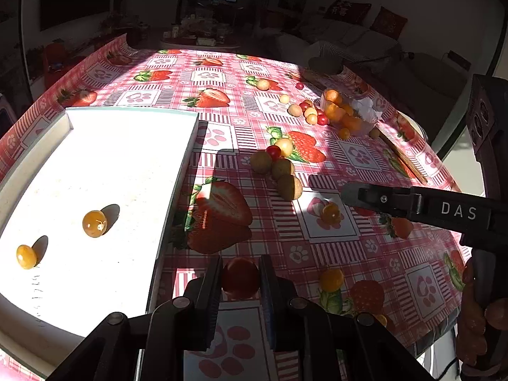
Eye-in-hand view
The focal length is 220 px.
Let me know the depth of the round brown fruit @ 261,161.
233 mm
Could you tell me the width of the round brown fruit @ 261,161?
24 mm
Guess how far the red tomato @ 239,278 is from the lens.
109 mm
